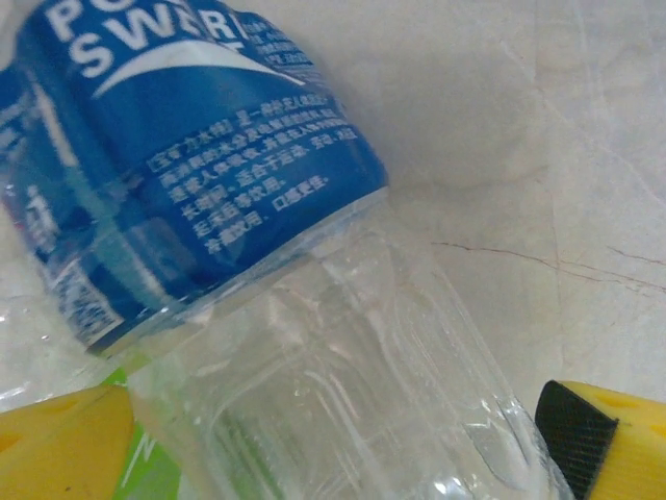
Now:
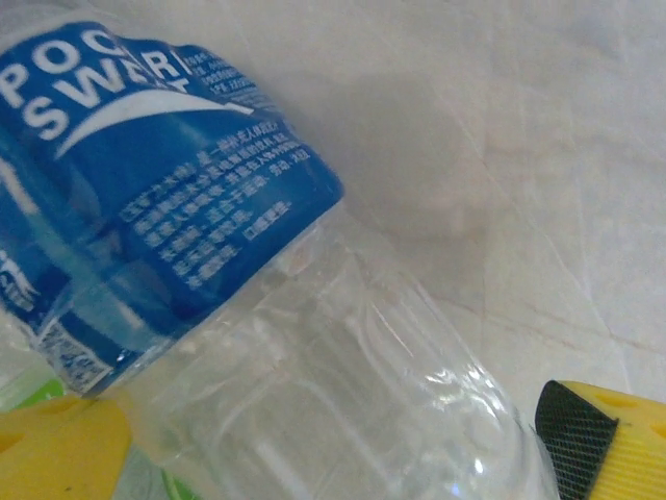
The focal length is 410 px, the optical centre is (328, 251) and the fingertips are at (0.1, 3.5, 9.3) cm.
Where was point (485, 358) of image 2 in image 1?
[564, 318]
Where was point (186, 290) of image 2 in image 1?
[204, 253]
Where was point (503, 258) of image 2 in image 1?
[574, 197]
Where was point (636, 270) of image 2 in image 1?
out of view
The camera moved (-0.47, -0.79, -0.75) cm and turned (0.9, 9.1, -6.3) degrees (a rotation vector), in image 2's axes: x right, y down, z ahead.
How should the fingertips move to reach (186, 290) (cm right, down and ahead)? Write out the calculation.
In image 1: (204, 253)
Lens distortion: small
Without the rotation = (204, 253) rotated by (-0.9, -9.1, 6.3) degrees = (129, 242)
Shift in x = 129 - 186 = -57 px
Pixels from centre = 129 - 328 = -199 px
Depth = (focal length · move right - pixels from centre · move ahead) / shift = (410 · (-0.47) - (-199) · (-0.75)) / (-57) = (-192.7 - 149.25) / (-57) = -341.95 / (-57) = 6.0 cm
Right of the camera = (x - centre x) · depth / focal length = (186 - 328) · 6.0 / 410 = -2.1 cm
Down from the camera = (y - centre y) · depth / focal length = (290 - 251) · 6.0 / 410 = 0.6 cm
Offset = (right, down, depth) - fingertips = (-2.1, 0.6, 6.0) - (0.1, 3.5, 9.3) = (-2.2, -2.9, -3.3) cm
Would closing now pinch that exact spot? no
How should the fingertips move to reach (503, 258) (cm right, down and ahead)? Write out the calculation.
In image 1: (574, 197)
Lens distortion: small
Without the rotation = (574, 197) rotated by (-0.9, -9.1, 6.3) degrees = (496, 229)
Shift in y = 229 - 258 = -29 px
Pixels from centre = 229 - 251 = -22 px
Depth = (focal length · move down - pixels from centre · move ahead) / shift = (410 · (-0.79) - (-22) · (-0.75)) / (-29) = (-323.9 - 16.5) / (-29) = -340.4 / (-29) = 11.7 cm
Right of the camera = (x - centre x) · depth / focal length = (503 - 328) · 11.7 / 410 = 5.0 cm
Down from the camera = (y - centre y) · depth / focal length = (258 - 251) · 11.7 / 410 = 0.2 cm
Offset = (right, down, depth) - fingertips = (5.0, 0.2, 11.7) - (0.1, 3.5, 9.3) = (4.9, -3.3, 2.4) cm
Would closing now pinch that exact spot? no
